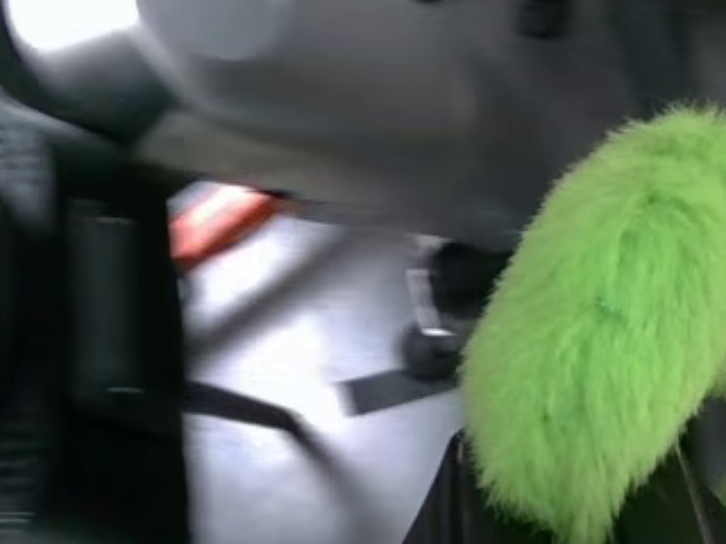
(1) I'm trying to tell which is farther from the camera, pixel (166, 30) or pixel (541, 17).
Solution: It's pixel (541, 17).
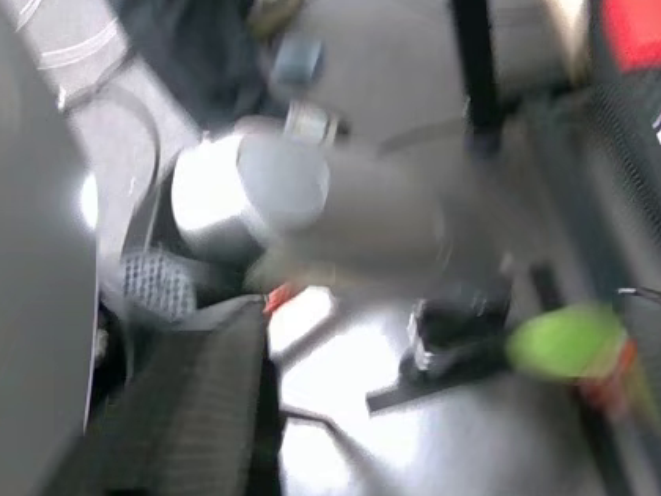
(2) I'm trying to tell which is farther from the camera, pixel (336, 314) or pixel (232, 185).
Solution: It's pixel (336, 314).
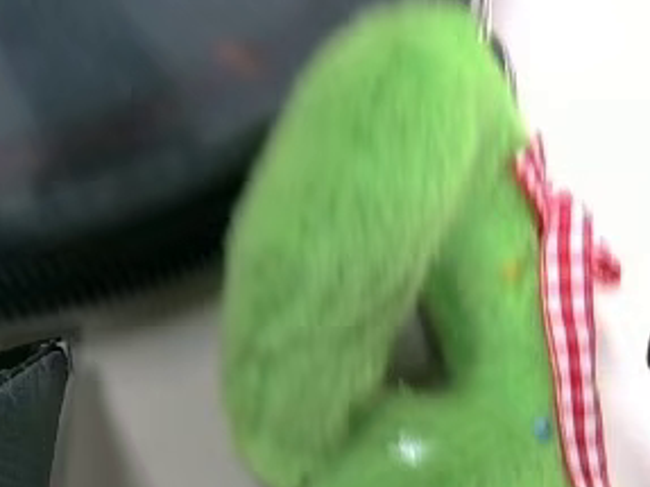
(3) I'm trying to tell which is farther from the camera, pixel (26, 433) or pixel (540, 225).
Solution: It's pixel (540, 225).
